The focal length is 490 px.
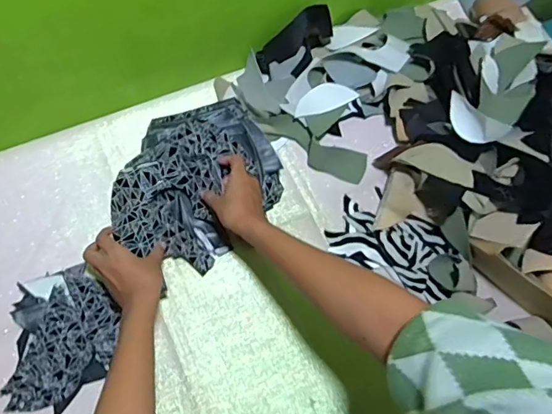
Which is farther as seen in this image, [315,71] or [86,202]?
[315,71]

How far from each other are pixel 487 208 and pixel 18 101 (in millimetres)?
661

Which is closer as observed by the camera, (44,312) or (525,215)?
(44,312)

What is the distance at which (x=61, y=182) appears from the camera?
2.454 feet

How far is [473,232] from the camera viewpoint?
2.349 ft

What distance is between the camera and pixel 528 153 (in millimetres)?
705

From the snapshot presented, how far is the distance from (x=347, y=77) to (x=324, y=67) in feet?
0.131

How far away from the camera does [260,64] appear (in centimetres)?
80.8

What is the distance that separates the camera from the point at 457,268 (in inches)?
29.72

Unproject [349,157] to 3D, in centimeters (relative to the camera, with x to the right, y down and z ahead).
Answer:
(11.2, -7.9, 80.3)

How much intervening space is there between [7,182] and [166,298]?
1.058ft

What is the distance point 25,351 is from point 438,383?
0.515m

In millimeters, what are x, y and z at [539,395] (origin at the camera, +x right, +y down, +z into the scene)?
(142, 102, 299)

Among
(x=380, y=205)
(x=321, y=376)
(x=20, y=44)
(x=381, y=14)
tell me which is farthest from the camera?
(x=381, y=14)

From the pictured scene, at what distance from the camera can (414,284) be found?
0.746 m

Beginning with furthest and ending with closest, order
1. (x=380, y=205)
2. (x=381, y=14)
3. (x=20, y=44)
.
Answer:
1. (x=381, y=14)
2. (x=380, y=205)
3. (x=20, y=44)

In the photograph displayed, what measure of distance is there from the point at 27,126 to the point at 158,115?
20.8cm

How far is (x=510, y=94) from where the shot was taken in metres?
0.747

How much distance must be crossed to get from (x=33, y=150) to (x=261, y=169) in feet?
1.232

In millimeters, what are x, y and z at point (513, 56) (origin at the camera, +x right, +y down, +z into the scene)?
(338, -220, 763)

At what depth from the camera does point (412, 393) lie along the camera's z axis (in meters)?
0.400

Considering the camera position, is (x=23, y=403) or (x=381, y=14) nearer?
(x=23, y=403)

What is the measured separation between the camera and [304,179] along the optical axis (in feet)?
2.613
